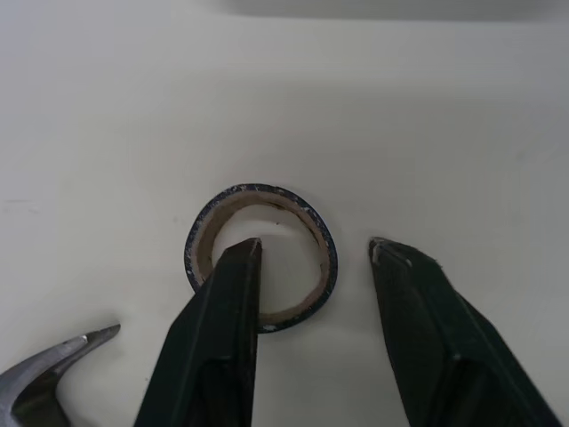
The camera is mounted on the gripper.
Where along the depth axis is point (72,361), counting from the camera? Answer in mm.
Approximately 105 mm.
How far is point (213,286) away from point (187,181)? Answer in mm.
Approximately 50 mm.
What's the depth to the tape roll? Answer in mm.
Approximately 97 mm.
